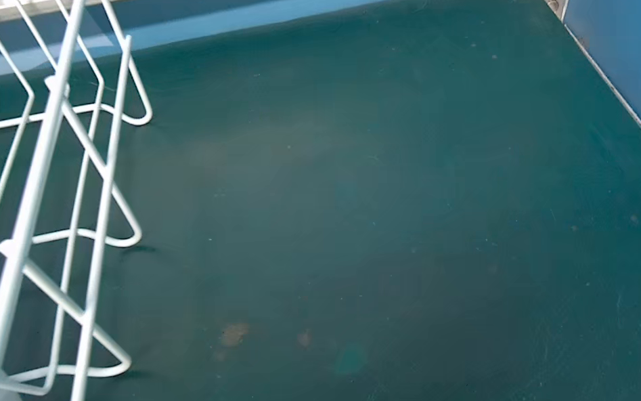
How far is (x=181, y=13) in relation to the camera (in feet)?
1.436

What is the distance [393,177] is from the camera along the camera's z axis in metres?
0.315

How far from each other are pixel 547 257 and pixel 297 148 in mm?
188

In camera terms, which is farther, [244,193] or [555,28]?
[555,28]

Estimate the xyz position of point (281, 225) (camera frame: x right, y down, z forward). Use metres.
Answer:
(-0.022, 0.016, 0.305)

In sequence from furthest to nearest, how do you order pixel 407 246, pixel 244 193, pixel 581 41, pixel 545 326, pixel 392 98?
pixel 581 41
pixel 392 98
pixel 244 193
pixel 407 246
pixel 545 326

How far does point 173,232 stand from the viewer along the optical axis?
1.037ft

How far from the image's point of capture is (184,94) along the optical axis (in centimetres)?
39.9

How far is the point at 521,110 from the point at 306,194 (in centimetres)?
17.4

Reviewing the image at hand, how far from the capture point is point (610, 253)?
0.830 ft

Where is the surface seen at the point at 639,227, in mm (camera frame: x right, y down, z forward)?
(204, 15, 260)

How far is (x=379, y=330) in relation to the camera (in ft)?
0.821

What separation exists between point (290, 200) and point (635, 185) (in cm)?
23.5

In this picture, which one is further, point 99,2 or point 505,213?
point 99,2

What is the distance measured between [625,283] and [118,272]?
1.014 ft

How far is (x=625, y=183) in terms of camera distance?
0.282 meters

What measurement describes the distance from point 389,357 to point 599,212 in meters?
0.165

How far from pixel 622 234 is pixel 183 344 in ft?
0.893

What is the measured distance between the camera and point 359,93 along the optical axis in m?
0.370

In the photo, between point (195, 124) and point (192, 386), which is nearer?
point (192, 386)

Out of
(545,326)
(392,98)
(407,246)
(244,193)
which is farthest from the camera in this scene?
(392,98)

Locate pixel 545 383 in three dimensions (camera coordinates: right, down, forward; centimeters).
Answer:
(11.8, 8.9, 21.6)

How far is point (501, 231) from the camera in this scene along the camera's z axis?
10.82 inches
